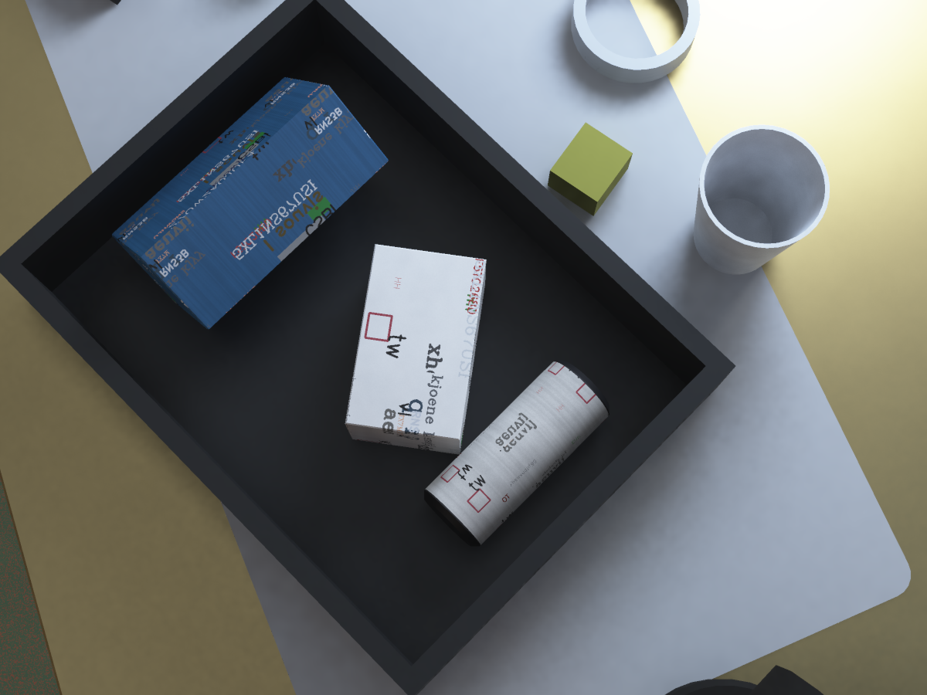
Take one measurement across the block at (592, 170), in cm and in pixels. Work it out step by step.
Actual size ~ 4.3 cm
Opposite edges: (564, 152), (614, 185)
Size in the image = sqrt((614 - 564)**2 + (185 - 152)**2) = 60 px
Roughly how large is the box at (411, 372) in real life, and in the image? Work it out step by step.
Actual size ~ 13.2 cm
Opposite edges: (401, 445), (430, 252)
Size in the image = sqrt((430 - 401)**2 + (445 - 252)**2) = 195 px
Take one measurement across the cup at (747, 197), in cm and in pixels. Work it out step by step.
Actual size ~ 10.1 cm
Opposite edges: (694, 234), (816, 151)
Size in the image = sqrt((816 - 694)**2 + (234 - 151)**2) = 148 px
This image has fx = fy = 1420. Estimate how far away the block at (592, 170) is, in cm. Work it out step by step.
Depth = focal length * actual size / size in the image = 1420 * 4.3 / 60 = 101.8 cm
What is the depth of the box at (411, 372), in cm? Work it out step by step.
Depth = focal length * actual size / size in the image = 1420 * 13.2 / 195 = 96.1 cm
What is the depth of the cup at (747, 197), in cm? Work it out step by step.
Depth = focal length * actual size / size in the image = 1420 * 10.1 / 148 = 96.9 cm
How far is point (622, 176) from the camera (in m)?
1.042
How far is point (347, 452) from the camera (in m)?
0.995
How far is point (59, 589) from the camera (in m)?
0.977
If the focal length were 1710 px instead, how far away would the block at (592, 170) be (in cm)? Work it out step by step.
Depth = focal length * actual size / size in the image = 1710 * 4.3 / 60 = 122.5 cm
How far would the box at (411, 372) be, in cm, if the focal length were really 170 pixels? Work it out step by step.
Depth = focal length * actual size / size in the image = 170 * 13.2 / 195 = 11.5 cm
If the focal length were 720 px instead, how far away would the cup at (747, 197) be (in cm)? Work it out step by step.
Depth = focal length * actual size / size in the image = 720 * 10.1 / 148 = 49.1 cm
